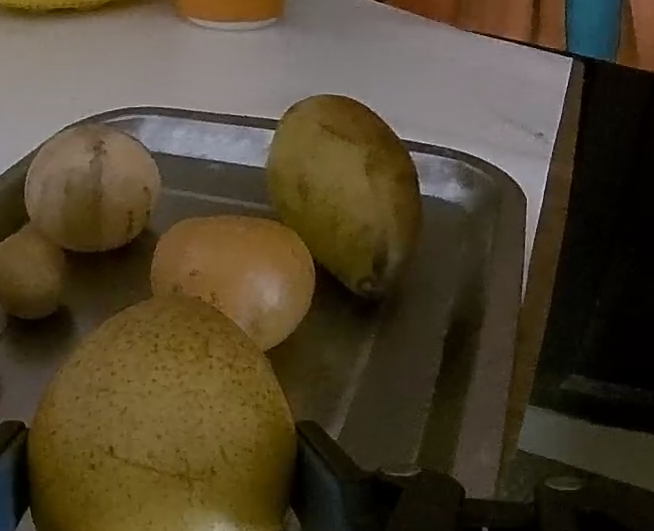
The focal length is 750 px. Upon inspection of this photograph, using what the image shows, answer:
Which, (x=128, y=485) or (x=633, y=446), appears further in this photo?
(x=633, y=446)

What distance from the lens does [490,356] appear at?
8.58 inches

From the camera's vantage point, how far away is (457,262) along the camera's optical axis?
0.891ft

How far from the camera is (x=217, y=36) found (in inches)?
18.84

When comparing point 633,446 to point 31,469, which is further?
point 633,446

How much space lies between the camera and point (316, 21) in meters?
0.524

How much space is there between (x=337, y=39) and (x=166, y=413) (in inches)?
16.30

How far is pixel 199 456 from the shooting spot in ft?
0.377

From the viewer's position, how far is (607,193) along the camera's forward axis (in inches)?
35.82

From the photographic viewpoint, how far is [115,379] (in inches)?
4.69

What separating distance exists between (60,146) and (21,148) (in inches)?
3.74

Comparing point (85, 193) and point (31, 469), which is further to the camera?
point (85, 193)

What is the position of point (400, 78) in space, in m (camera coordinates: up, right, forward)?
(0.111, 0.047, 0.443)

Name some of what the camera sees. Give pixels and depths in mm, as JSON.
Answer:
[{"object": "speckled pear", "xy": [157, 450], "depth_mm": 113}, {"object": "metal tray", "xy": [473, 209], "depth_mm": 300}, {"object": "mango", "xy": [348, 189], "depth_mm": 238}, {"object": "striped melon", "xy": [92, 189], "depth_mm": 246}]

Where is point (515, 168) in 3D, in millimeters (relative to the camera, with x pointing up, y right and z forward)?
(46, 94, 359)

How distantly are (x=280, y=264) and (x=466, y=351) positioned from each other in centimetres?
6.6

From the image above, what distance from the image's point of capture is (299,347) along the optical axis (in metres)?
0.229

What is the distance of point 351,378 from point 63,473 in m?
0.118
